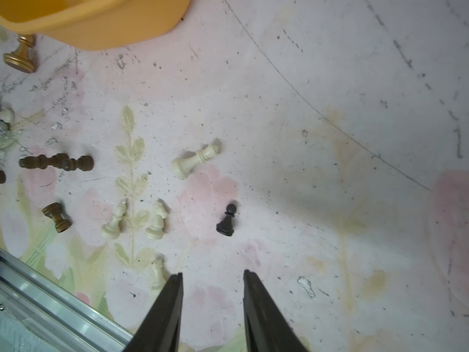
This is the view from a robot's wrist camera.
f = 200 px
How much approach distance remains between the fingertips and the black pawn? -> The approach-axis offset between the TCP and the black pawn is 72 millimetres.
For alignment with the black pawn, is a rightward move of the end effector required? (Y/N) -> Y
